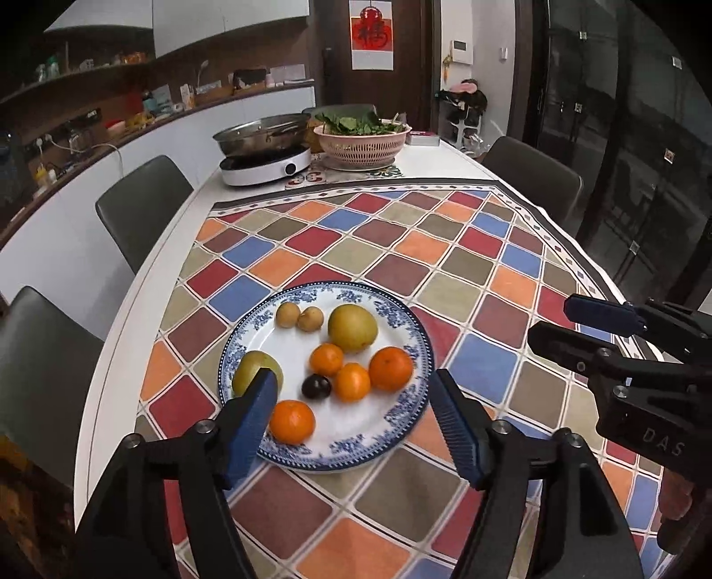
(1) How much distance separates the camera from the surface at 359,246 (cm)? A rough figure will do.
Solution: 41 centimeters.
(2) How far away from the viewer does the surface at 385,258 sit (cm)? A rough figure will do.
Solution: 39 centimeters.
(3) Quick one: depth of the chequered multicolour tablecloth at 467,276 (cm)? A rough figure will do.
Solution: 36 centimeters.
(4) Checking: how far is the surface at 477,147 from my camera right now (cm)? A rough figure will do.
Solution: 157 centimeters.
(5) depth check: the surface at 175,343 vs the surface at 269,501, which is farther
Solution: The surface at 175,343.
(6) Does the blue-and-white patterned china plate at 402,411 fall at a range of less than 10 centimeters from the camera? Answer yes or no.
Solution: No.
(7) What's the depth to the surface at 509,311 (cm)? A rough figure will do.
Solution: 31 centimeters.
(8) I need the actual distance from the chequered multicolour tablecloth at 467,276 to the blue-and-white patterned china plate at 402,411, not the on-screen one. I need it in cm. A rough figure will do.
Solution: 22 centimeters.
